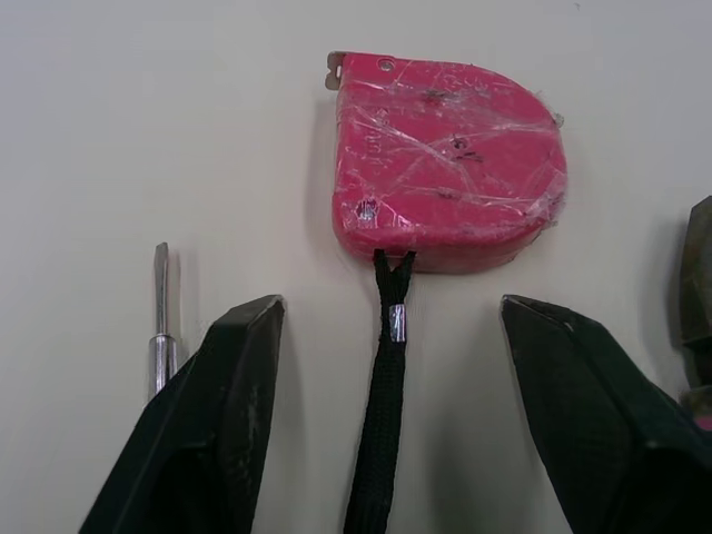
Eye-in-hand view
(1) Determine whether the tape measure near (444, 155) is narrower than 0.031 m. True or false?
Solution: false
